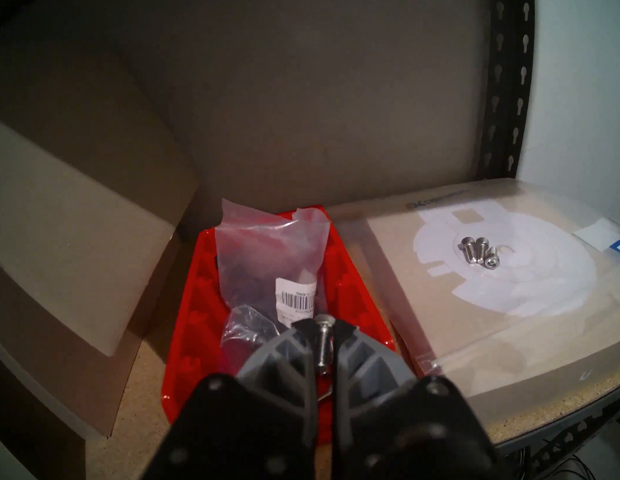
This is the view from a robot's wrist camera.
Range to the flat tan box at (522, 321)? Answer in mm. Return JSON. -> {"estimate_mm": 143}
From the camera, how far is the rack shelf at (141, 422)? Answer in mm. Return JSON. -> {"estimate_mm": 175}
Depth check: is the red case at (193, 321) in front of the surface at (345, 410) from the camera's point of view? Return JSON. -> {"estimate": false}
